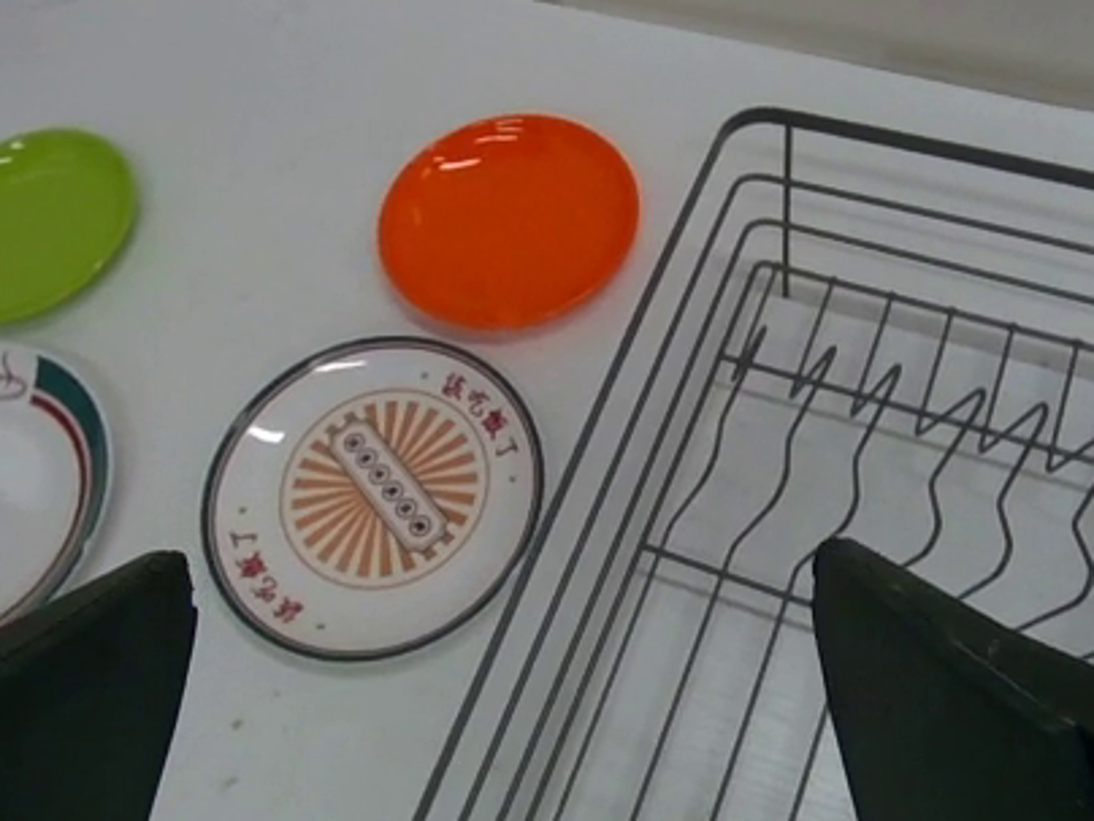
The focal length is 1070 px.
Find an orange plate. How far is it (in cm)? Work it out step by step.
Pixel: (507, 220)
Endpoints: (380, 222), (635, 222)
Size in pixels = 635 - 380 = 255 px
Real size ≈ 14.9 cm
Depth = focal length × real size / size in pixels = 1070 × 14.9 / 255 = 62.5 cm
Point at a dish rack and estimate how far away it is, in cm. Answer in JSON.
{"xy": [1005, 369], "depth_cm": 53.7}
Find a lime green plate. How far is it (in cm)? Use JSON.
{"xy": [25, 226], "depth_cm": 68.4}
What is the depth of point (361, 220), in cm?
64.5
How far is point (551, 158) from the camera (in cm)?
63.6
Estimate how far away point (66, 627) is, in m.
0.113
